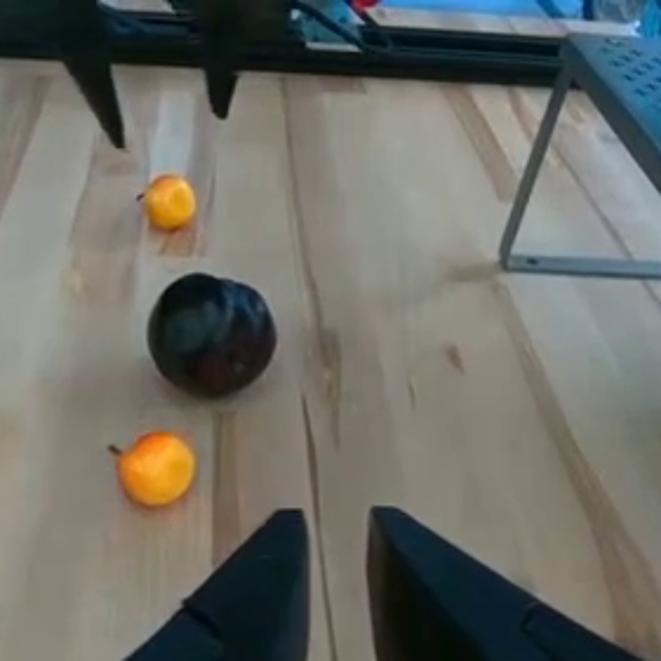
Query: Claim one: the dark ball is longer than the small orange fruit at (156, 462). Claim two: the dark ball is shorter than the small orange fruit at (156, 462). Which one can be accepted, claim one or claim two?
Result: claim one
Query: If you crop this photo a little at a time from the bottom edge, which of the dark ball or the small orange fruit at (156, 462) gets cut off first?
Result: the small orange fruit
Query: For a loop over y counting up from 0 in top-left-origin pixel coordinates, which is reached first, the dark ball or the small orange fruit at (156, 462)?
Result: the dark ball
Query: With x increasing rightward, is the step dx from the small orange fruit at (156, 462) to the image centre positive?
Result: yes
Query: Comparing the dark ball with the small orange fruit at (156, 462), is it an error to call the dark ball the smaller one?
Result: yes
